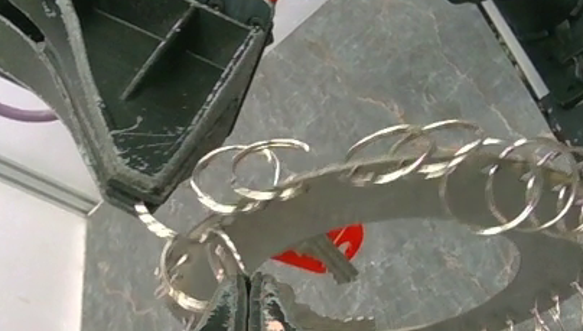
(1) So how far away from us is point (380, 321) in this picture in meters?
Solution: Approximately 0.539 m.
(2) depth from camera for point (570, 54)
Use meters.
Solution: Roughly 0.529 m.
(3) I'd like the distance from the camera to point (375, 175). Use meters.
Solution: I'd estimate 0.154 m.
